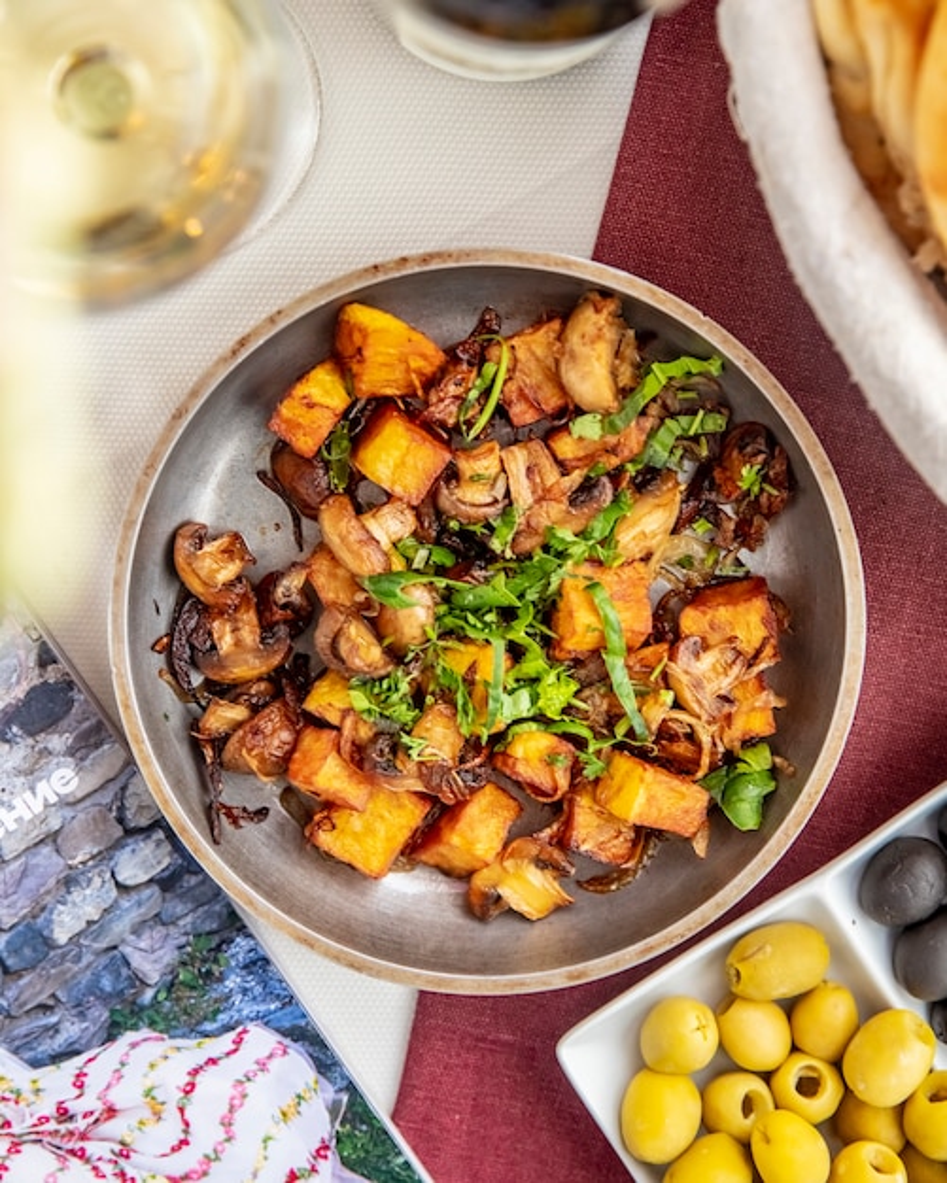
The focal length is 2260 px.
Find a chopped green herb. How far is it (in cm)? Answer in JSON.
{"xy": [617, 658], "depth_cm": 59.7}
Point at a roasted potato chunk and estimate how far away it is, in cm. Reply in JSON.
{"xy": [369, 830], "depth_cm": 61.3}
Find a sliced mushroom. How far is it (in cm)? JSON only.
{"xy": [598, 354], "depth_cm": 58.3}
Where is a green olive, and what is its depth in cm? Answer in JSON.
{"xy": [660, 1115], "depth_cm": 61.9}
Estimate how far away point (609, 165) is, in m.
0.617
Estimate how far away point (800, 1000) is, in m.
0.632
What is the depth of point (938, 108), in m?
0.478
